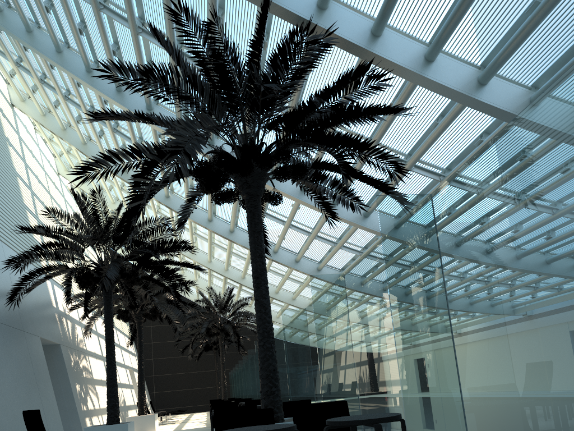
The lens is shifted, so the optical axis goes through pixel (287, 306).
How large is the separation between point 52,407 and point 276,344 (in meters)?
6.37

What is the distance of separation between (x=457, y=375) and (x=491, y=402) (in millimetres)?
478

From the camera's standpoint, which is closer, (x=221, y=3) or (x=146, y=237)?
(x=221, y=3)

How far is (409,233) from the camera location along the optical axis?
13.8 ft

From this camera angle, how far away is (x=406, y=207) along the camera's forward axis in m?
4.23

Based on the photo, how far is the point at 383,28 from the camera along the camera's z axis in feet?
25.3

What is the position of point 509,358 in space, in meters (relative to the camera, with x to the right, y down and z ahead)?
(1.52, 0.36, 3.34)

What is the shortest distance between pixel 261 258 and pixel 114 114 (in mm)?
2988

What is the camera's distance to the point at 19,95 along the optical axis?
18.8m

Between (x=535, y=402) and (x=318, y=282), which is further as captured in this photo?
(x=318, y=282)

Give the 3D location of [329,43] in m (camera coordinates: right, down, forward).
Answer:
(0.60, -3.71, 6.90)

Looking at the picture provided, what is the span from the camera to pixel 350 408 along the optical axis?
22.0 feet

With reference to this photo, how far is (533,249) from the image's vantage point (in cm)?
303

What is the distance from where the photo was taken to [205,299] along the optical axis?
26.1 m

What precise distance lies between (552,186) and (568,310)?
2.37 feet

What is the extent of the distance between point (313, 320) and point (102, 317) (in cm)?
1926

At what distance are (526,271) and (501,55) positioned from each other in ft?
19.1

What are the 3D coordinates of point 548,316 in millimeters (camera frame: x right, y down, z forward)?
(1571, 61, 2936)

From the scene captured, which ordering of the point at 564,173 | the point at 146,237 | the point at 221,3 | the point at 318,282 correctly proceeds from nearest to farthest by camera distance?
the point at 564,173, the point at 318,282, the point at 221,3, the point at 146,237

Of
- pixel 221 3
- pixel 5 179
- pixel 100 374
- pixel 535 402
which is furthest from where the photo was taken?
pixel 100 374

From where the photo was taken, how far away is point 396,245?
4.15m

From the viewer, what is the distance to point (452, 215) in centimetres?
396

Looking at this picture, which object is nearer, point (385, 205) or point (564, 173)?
point (564, 173)
